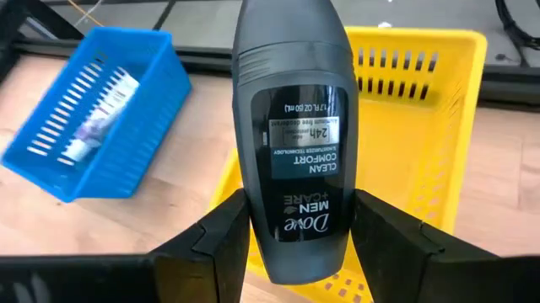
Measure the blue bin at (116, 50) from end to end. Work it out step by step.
Physical size ≈ 15.0 cm
Edge pixels: (55, 195), (155, 31)
Apparent size = √((155 - 55)² + (195 - 31)²) = 192 px
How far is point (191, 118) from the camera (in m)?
0.258
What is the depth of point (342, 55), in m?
0.086
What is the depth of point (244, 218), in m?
0.087
